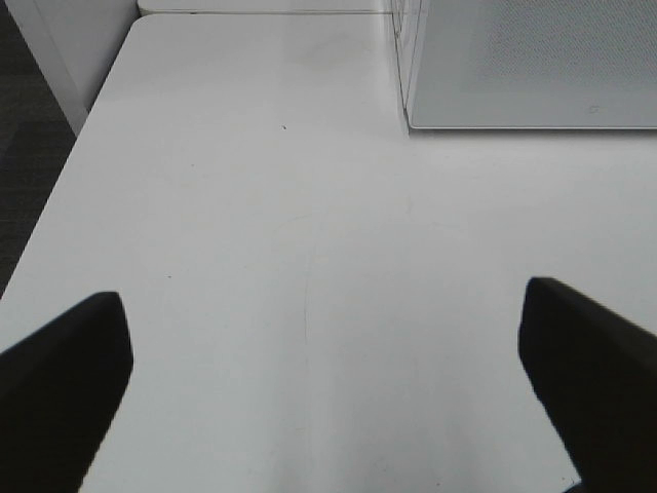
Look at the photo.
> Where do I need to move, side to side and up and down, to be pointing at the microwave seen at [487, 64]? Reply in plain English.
The move is 0.149 m right and 0.044 m up.
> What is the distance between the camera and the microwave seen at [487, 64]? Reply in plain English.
Maybe 0.457 m.
